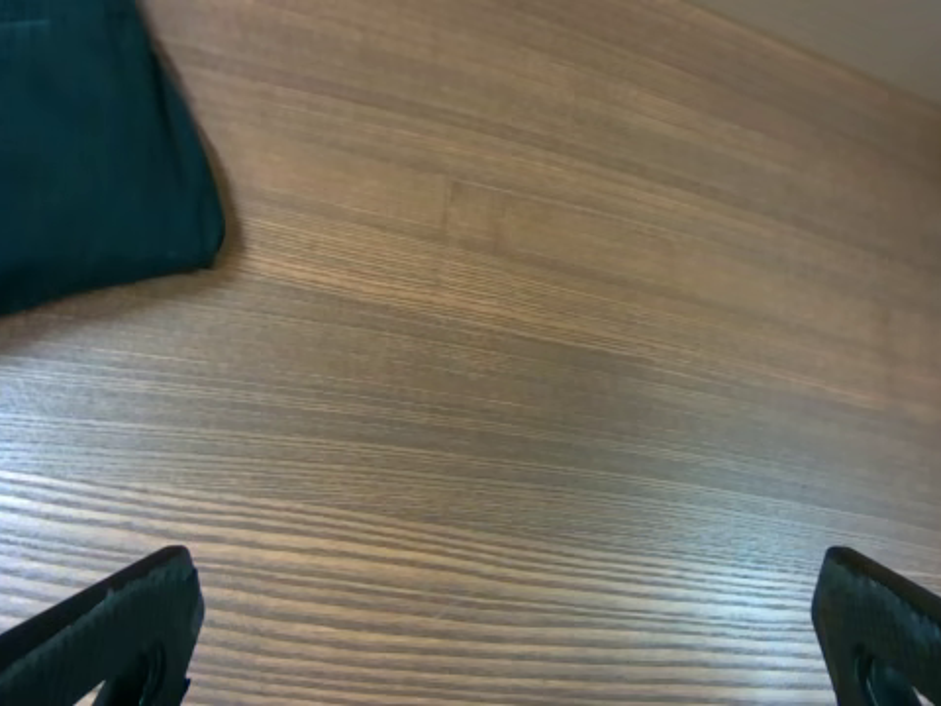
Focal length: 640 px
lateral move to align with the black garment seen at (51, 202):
21.0 cm to the left
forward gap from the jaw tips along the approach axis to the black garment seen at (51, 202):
21.6 cm
